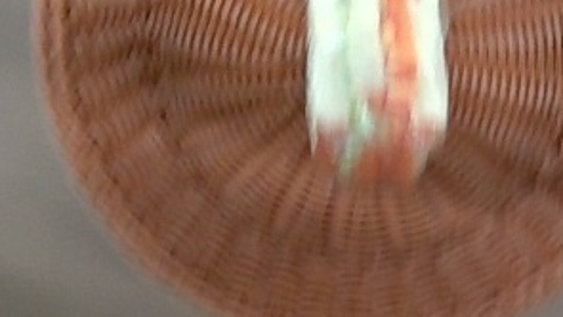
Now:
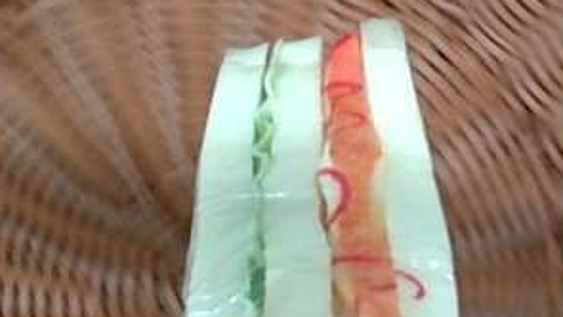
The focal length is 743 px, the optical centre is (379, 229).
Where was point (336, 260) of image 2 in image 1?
[439, 10]
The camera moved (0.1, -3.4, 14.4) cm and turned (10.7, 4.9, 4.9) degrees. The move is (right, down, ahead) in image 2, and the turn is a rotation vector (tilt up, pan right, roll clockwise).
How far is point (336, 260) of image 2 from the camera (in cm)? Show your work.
Same point in image 1: (439, 10)
Lens distortion: small
With the camera's turn undone = (439, 10) rotated by (-10.7, -4.9, -4.9) degrees = (362, 153)
Disparity in y = 153 - 260 = -107 px
Pixels from centre = 153 - 229 = -76 px
Depth = (focal length * move down - pixels from centre * move ahead) / disparity = (743 * (-3.4) - (-76) * 14.4) / (-107) = (-2526.2 - (-1094.4)) / (-107) = -1431.8 / (-107) = 13.4 cm
